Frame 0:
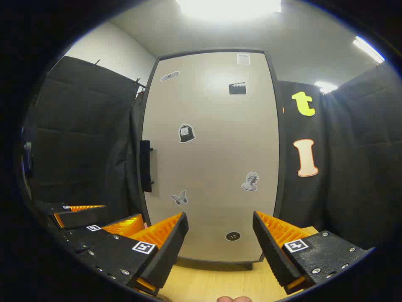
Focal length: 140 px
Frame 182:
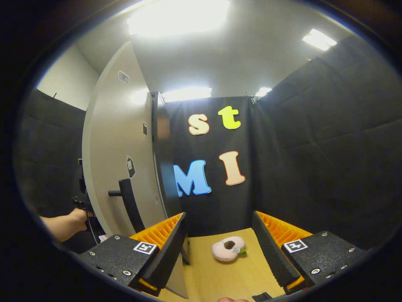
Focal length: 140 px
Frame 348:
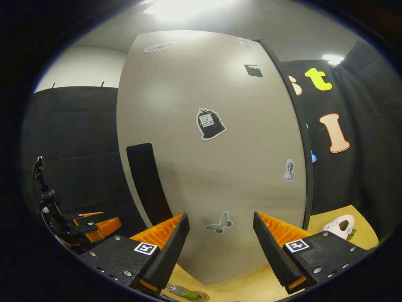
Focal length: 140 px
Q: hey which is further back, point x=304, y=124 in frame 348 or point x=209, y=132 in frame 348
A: point x=304, y=124 in frame 348
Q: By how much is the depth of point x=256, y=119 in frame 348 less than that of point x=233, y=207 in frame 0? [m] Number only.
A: 0.078
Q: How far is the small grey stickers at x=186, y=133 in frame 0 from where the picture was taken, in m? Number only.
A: 0.329
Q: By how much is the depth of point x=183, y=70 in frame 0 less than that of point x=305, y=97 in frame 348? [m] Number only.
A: 0.313
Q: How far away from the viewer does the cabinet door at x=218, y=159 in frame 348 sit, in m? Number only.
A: 0.200
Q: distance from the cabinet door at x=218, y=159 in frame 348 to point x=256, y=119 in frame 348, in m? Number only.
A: 0.109
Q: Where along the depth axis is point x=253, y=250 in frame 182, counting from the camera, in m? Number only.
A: 0.473
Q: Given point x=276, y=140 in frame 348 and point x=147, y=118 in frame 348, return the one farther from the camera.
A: point x=276, y=140 in frame 348
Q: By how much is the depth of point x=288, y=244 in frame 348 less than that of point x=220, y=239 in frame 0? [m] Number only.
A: 0.251
